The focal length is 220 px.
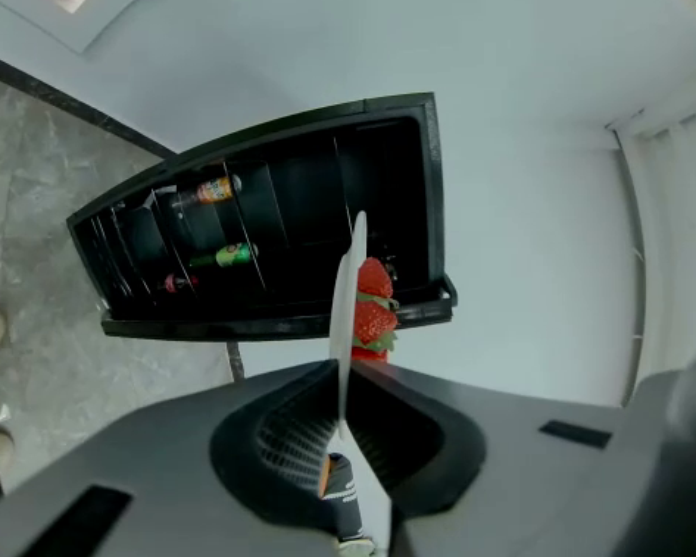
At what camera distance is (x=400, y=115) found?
29.3 cm

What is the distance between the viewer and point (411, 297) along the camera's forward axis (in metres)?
0.427

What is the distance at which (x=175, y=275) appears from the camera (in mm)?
580

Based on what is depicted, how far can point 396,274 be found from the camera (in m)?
0.472

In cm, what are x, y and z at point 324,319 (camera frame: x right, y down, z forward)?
(-4.6, 8.2, 43.7)

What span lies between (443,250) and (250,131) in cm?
41.4

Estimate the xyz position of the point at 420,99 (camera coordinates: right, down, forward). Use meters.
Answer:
(0.117, -0.282, 0.278)

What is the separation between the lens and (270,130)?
308mm

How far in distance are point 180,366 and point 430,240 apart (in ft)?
3.883

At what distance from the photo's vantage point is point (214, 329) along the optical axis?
484 millimetres

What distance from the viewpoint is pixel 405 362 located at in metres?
1.068

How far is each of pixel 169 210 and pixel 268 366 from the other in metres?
0.922

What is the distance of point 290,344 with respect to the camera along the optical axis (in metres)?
1.113

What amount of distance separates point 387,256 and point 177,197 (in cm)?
64.0

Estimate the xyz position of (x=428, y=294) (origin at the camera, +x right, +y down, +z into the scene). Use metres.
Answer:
(0.158, 0.033, 0.424)

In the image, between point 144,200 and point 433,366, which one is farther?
point 433,366

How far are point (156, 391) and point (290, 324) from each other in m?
0.871

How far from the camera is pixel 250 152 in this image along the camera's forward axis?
37.0 centimetres

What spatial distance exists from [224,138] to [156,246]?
1.749 feet
